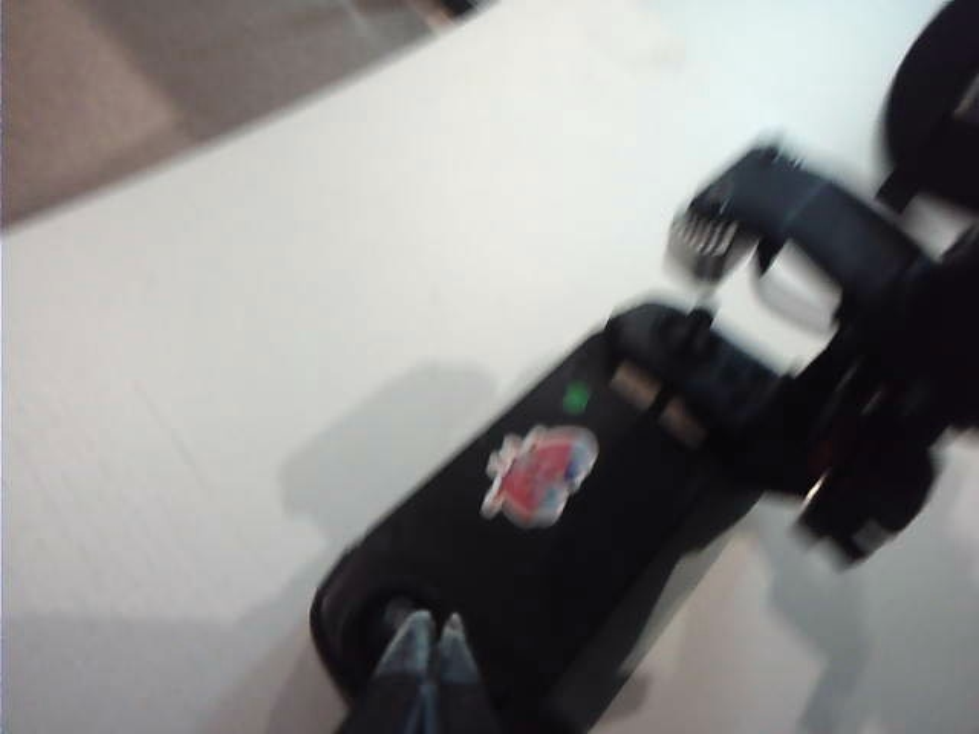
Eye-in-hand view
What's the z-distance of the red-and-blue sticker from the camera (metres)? ~0.266 m
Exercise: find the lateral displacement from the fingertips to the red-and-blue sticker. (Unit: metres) 0.023 m right
